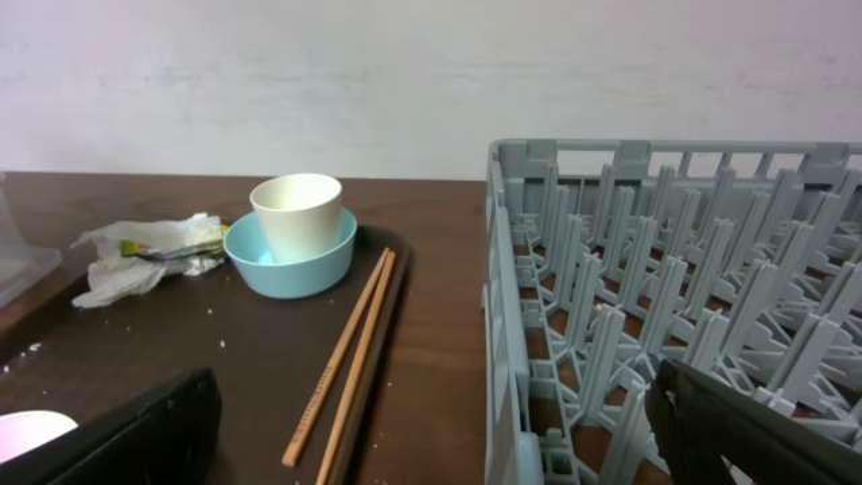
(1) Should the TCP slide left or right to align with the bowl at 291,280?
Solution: For the bowl at 291,280, it's left.
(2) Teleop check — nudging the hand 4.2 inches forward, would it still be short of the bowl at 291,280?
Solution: Yes.
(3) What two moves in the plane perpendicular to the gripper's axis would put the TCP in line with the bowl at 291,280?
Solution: Move the gripper 4.5 inches to the left and 4.4 inches down.
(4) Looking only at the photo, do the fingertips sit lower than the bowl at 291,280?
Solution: Yes.
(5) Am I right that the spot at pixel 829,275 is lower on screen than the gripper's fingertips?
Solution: No.
